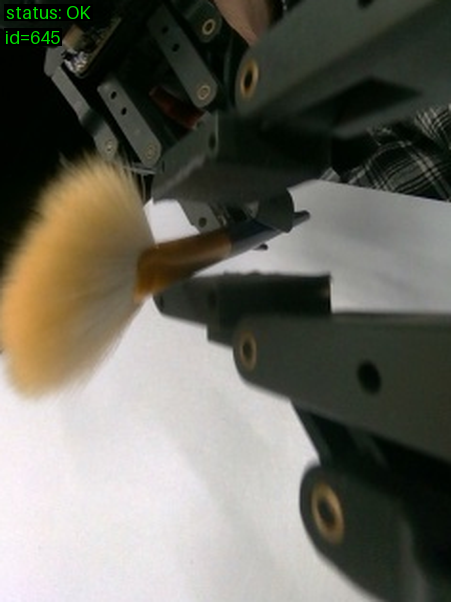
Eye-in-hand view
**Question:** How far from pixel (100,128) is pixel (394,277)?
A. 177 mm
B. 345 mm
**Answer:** A. 177 mm

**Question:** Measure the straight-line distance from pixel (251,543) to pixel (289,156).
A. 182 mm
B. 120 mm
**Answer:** A. 182 mm

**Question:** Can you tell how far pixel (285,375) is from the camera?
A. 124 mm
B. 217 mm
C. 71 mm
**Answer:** C. 71 mm

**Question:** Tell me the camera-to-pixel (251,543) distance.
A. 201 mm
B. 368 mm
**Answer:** A. 201 mm

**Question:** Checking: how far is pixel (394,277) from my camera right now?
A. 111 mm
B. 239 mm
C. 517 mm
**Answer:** B. 239 mm

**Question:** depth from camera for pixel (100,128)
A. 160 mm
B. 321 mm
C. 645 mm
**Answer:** A. 160 mm

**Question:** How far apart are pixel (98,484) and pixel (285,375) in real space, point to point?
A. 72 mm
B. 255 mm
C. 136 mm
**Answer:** B. 255 mm

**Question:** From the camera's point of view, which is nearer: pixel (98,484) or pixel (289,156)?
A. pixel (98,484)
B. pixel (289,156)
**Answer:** B. pixel (289,156)

